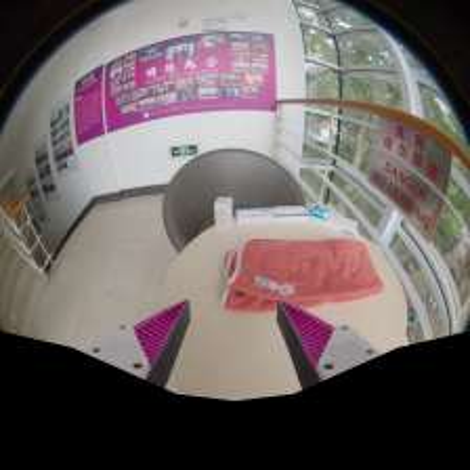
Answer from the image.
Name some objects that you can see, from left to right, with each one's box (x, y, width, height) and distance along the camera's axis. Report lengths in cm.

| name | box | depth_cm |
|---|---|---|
| gray chair | [164, 149, 140, 103] | 110.9 |
| green exit sign | [170, 145, 27, 12] | 208.4 |
| white small box | [214, 197, 19, 32] | 46.8 |
| red folded towel | [222, 239, 162, 74] | 35.5 |
| toothpaste box | [235, 208, 42, 17] | 52.4 |
| toothpaste box | [273, 206, 38, 16] | 53.3 |
| toothpaste box | [311, 208, 46, 29] | 50.6 |

